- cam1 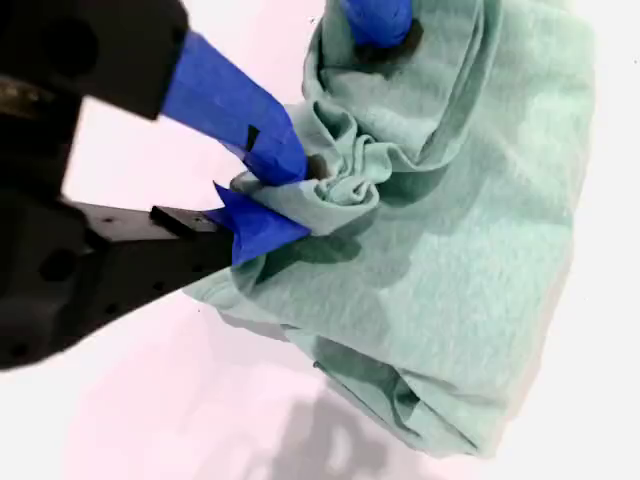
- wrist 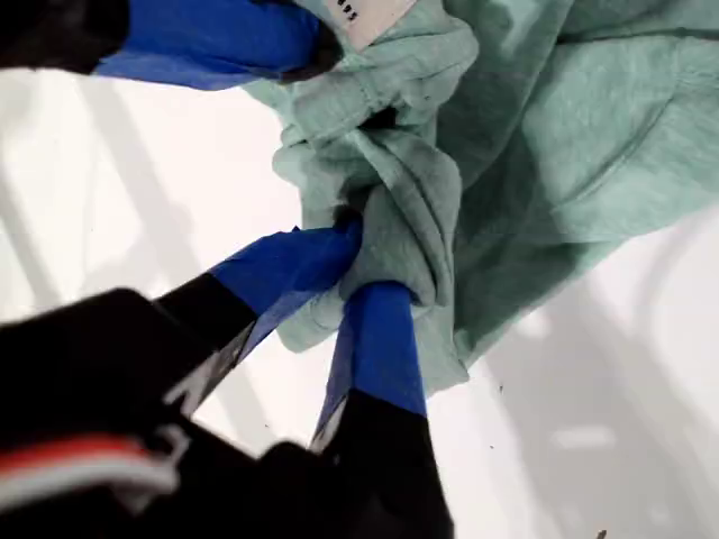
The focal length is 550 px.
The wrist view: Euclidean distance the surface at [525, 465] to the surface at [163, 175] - 251 millimetres
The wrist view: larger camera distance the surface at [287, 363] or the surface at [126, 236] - the surface at [126, 236]
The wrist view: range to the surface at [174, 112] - 312 millimetres
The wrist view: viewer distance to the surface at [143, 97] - 322 millimetres
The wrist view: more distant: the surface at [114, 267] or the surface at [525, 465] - the surface at [114, 267]
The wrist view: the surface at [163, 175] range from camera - 329 millimetres
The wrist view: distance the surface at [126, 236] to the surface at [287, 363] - 148 millimetres
